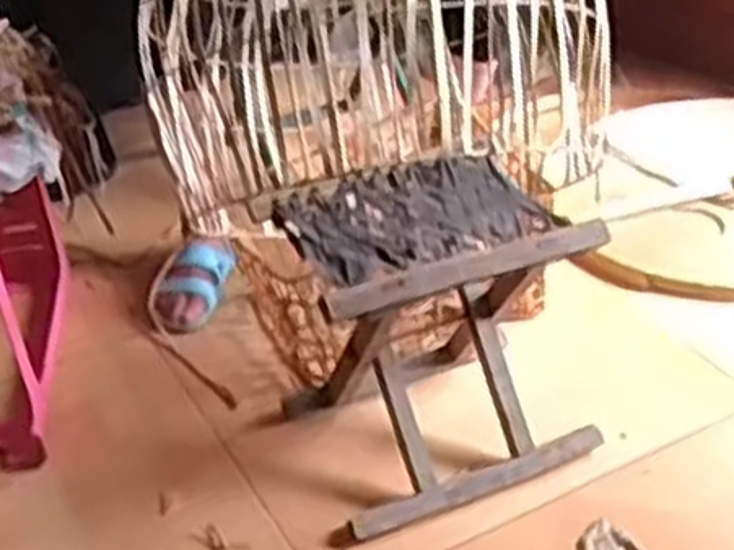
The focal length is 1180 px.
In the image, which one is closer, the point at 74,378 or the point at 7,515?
the point at 7,515

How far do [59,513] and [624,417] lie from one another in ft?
2.324

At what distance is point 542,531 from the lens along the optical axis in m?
1.242

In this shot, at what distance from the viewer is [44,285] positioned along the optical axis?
1.723 meters

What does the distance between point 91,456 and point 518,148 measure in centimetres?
66.2

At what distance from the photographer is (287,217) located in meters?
1.289

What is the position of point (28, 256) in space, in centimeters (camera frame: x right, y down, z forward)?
(-47.9, -2.5, 171.1)

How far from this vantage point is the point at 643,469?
1.328 m

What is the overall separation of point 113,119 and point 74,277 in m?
0.488

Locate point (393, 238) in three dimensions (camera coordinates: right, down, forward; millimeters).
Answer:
(28, -37, 1231)

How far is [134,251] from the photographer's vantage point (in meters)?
1.832

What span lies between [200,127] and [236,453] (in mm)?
393

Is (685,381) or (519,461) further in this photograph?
(685,381)

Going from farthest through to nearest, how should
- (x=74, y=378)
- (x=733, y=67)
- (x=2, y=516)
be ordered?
(x=733, y=67) → (x=74, y=378) → (x=2, y=516)

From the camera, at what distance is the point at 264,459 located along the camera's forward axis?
140.5 cm

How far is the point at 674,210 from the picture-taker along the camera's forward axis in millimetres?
1732

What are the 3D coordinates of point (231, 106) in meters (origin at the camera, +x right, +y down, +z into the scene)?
(-0.159, -0.199, 1.428)

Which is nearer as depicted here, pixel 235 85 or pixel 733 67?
pixel 235 85

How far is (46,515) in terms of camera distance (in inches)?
53.75

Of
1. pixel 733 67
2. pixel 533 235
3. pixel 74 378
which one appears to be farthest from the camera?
pixel 733 67

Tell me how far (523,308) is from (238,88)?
1.594 feet

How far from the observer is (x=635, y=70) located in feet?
7.422

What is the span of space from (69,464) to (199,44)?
1.708ft
